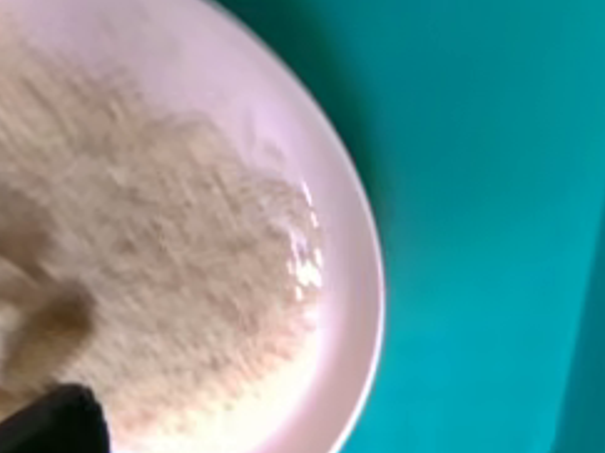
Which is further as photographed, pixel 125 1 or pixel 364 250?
pixel 364 250

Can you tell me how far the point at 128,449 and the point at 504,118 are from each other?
0.134 meters

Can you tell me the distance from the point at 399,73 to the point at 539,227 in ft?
0.191

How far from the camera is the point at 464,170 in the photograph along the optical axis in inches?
8.01

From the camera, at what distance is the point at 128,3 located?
0.169 metres

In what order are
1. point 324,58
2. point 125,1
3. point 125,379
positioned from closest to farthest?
point 125,1 < point 324,58 < point 125,379

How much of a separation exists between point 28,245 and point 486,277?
0.379 feet

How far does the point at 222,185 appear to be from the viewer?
0.635ft

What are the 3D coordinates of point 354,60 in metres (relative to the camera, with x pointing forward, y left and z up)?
(0.189, -0.013, 0.039)

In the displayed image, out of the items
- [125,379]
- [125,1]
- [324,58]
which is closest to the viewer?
[125,1]

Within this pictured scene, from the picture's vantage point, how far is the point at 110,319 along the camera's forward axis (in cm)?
20.4

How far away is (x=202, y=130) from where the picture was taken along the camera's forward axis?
185mm

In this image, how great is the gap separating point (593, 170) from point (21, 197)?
139 millimetres

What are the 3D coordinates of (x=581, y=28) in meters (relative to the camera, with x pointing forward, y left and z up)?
(0.185, -0.067, 0.047)

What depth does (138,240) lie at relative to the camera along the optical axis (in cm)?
19.7

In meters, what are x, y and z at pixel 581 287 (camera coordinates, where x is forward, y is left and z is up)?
(0.221, -0.078, -0.017)

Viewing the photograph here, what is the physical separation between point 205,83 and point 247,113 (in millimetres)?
11

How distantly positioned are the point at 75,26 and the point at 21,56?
14 millimetres

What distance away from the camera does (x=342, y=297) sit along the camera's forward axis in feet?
0.683

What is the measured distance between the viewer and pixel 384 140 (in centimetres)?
19.9

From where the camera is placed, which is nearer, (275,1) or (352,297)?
(275,1)

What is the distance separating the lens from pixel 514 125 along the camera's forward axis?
0.197m

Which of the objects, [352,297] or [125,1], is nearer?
[125,1]
